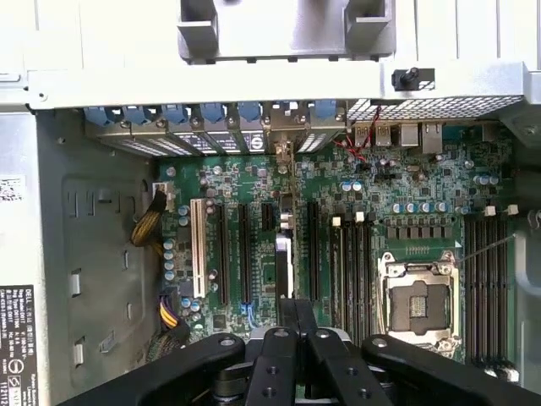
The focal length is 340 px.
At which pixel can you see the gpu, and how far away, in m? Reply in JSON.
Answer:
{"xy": [282, 254], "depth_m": 0.230}

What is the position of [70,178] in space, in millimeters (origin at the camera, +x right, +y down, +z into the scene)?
(-107, -15, 176)

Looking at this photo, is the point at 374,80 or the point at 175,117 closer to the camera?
the point at 374,80

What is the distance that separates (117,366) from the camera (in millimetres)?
224

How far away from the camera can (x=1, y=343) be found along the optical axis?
15.6cm

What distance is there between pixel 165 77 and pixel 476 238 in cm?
29.2

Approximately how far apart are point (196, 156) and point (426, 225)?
0.215 metres

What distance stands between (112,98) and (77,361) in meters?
0.140

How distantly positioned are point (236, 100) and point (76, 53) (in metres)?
0.256

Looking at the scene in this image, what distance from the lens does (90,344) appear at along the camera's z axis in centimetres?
19.1

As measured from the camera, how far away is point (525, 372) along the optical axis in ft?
0.973

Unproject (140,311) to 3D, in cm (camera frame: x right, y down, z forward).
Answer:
(-10.4, 8.4, 26.4)

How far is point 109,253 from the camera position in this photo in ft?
0.715

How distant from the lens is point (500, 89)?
5.88 inches

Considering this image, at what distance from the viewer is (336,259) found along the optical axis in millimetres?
299

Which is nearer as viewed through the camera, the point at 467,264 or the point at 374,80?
the point at 374,80

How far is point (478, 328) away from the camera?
0.302 metres

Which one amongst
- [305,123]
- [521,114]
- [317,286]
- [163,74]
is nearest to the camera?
[163,74]
